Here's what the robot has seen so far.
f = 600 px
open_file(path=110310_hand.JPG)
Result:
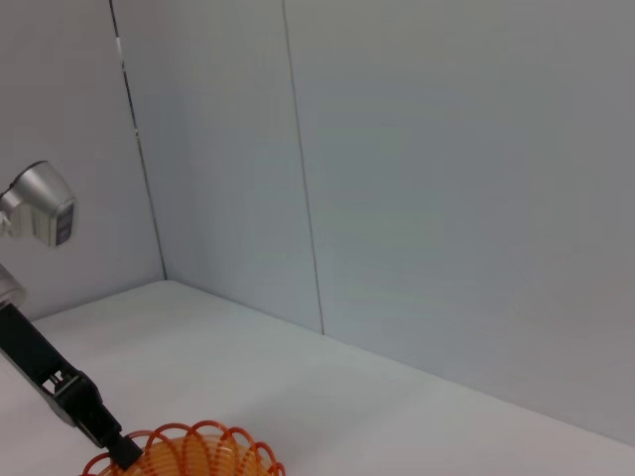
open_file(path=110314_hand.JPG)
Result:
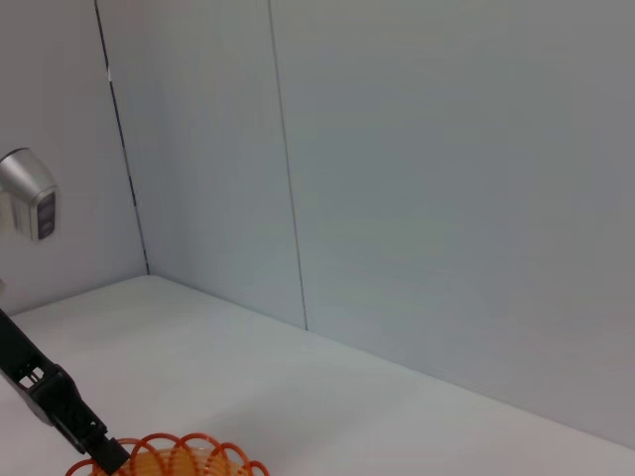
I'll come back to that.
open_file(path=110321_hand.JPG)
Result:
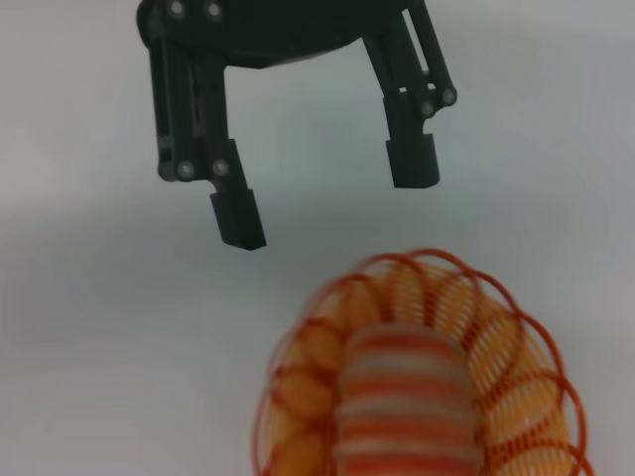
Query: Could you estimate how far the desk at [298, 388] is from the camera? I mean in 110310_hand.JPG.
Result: about 57.3 cm
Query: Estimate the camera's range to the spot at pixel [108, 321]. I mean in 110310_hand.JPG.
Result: about 81.6 cm
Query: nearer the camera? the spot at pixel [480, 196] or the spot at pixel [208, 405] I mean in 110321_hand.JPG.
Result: the spot at pixel [208, 405]
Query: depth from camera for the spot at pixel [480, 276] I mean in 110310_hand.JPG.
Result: about 50.6 cm
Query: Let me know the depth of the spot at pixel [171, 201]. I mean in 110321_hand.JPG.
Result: about 31.9 cm
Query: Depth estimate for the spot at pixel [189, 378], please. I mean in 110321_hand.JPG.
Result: about 28.2 cm
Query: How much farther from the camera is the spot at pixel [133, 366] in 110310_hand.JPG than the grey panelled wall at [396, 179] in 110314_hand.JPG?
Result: 13.9 cm
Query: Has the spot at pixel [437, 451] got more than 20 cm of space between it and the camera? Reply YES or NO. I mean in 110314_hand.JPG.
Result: YES
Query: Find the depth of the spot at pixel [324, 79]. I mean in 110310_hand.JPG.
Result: about 58.1 cm
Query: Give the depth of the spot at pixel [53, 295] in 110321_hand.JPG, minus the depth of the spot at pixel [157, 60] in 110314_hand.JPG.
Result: -48.8 cm
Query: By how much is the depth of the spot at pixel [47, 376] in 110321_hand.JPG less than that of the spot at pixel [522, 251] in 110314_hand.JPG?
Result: 18.2 cm
